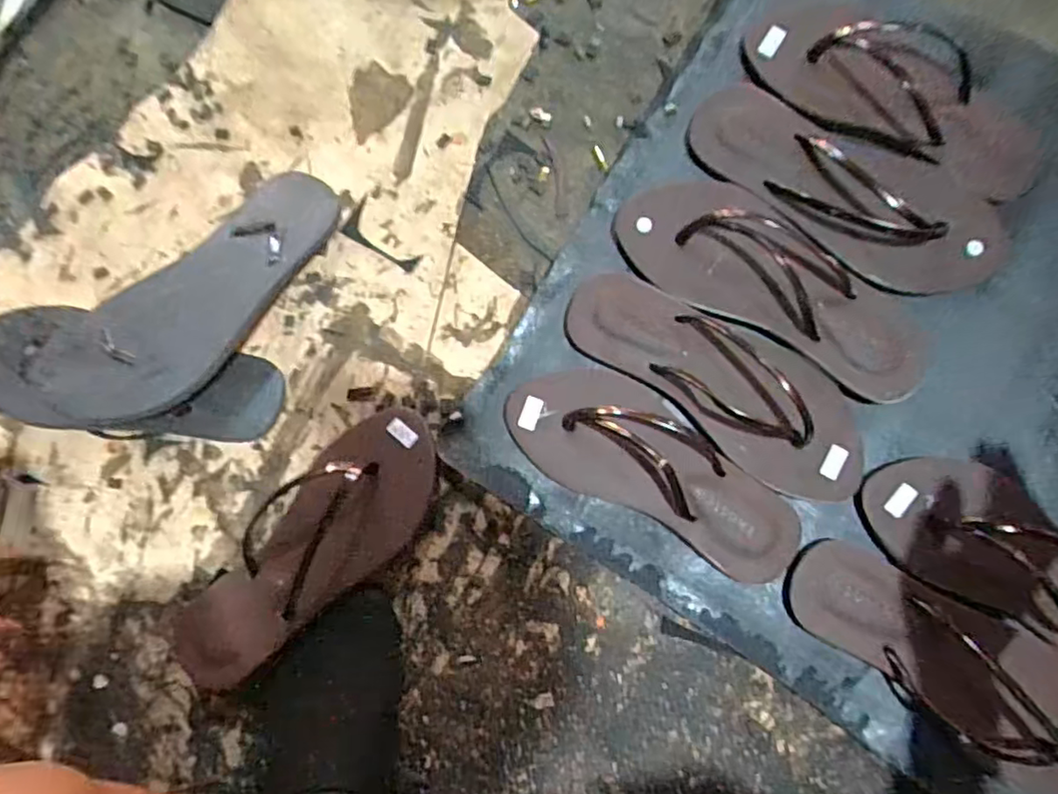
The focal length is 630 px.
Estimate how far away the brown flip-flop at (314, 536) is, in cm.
49.2
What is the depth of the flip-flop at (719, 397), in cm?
48.8
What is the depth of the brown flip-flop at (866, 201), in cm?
49.4
